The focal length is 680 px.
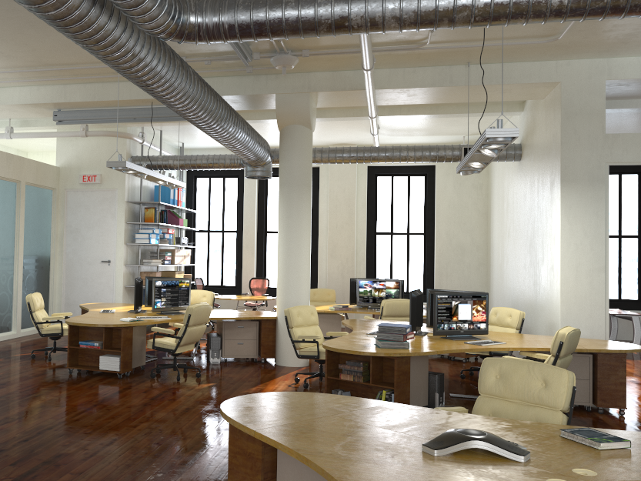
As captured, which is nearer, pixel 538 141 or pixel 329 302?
pixel 538 141

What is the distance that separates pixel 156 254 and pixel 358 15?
35.1 ft

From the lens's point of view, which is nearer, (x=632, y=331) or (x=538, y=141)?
(x=538, y=141)

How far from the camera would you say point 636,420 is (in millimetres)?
8050

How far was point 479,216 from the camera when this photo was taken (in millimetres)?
16851

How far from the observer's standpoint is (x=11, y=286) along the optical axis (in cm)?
1229

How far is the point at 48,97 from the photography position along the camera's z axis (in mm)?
10698

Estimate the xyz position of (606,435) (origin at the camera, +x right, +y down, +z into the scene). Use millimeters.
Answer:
(1459, 1014, 3874)

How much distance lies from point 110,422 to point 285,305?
440 cm

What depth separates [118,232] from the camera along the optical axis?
13860 mm

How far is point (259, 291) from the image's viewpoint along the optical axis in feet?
54.2

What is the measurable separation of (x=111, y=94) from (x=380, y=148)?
5077 mm

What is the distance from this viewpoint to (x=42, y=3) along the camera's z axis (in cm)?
432

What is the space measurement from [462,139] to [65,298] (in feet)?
31.5

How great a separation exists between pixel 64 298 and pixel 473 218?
377 inches

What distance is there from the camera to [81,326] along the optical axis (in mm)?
9160

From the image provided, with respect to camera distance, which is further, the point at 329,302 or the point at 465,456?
the point at 329,302

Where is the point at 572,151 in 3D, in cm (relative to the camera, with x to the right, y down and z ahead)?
(335, -120, 995)

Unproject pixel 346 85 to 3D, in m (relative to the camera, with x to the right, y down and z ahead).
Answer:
(0.37, -2.28, 10.25)

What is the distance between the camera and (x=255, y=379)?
925cm

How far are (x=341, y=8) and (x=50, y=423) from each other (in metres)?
4.59

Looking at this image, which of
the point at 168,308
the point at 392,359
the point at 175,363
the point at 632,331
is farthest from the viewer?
the point at 632,331

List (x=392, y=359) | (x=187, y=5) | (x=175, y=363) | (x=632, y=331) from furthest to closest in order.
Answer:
(x=632, y=331) → (x=175, y=363) → (x=392, y=359) → (x=187, y=5)
